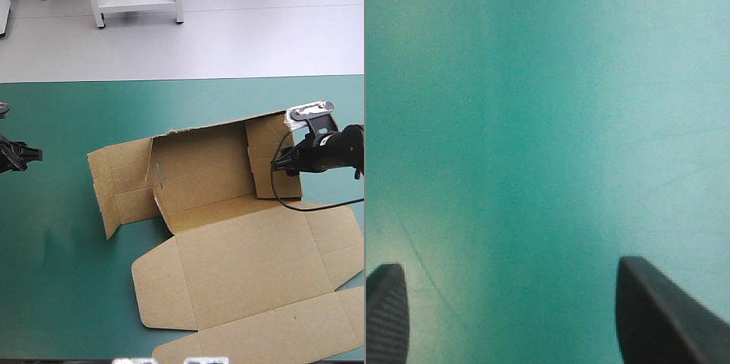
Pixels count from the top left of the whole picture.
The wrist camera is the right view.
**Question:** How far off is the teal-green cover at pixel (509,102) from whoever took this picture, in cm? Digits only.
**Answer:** 28.0

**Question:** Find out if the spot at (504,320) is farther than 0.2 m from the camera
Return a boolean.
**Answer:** True

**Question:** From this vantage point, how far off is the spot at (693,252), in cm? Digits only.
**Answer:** 26.5

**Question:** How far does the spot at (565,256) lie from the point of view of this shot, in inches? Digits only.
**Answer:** 10.6

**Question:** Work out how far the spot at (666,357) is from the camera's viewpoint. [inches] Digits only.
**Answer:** 3.5

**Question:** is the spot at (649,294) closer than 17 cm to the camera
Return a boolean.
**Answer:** True

